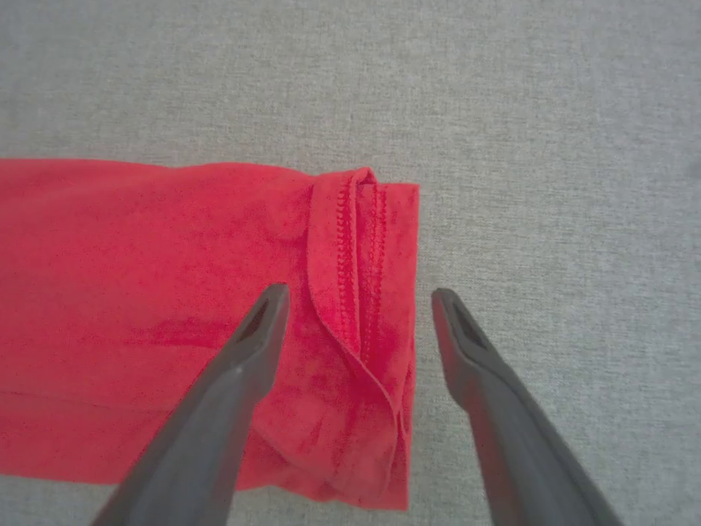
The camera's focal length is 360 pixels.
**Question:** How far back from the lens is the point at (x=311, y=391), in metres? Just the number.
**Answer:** 0.137

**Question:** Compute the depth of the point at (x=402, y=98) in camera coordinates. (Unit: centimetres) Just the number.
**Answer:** 16.6

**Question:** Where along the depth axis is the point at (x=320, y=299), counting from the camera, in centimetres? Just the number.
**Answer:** 13.5

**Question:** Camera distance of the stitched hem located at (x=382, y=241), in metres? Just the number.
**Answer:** 0.140

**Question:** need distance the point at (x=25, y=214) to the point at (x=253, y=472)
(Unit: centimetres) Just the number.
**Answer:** 15.1

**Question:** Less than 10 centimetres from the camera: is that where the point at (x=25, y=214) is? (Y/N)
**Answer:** N.

